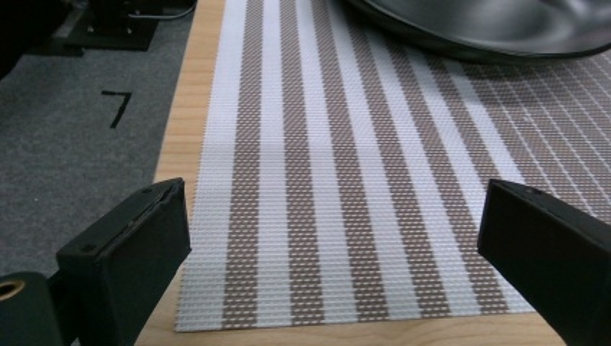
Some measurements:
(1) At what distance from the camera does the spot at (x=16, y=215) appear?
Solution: That's 76.6 cm.
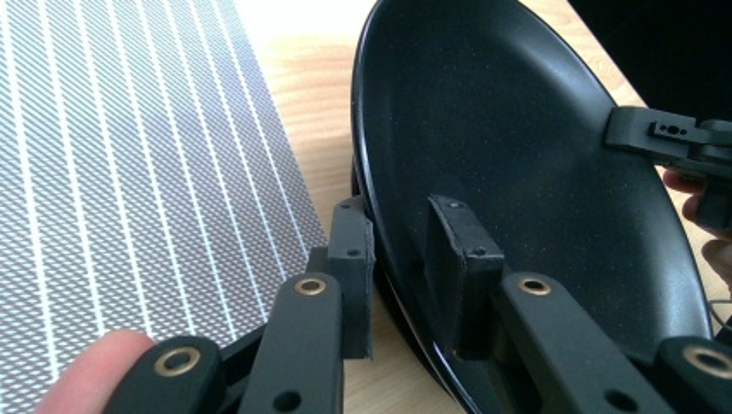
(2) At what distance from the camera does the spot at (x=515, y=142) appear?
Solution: That's 19.1 cm.
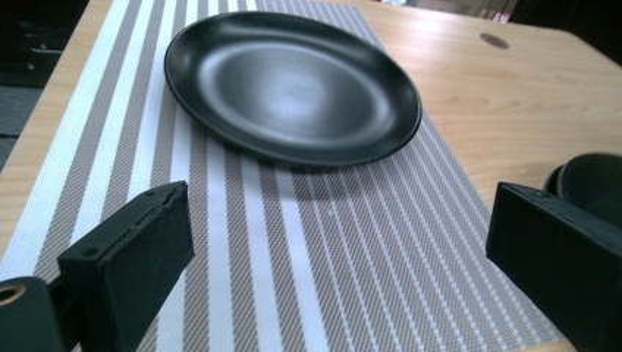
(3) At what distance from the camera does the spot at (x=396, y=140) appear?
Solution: That's 24.3 cm.
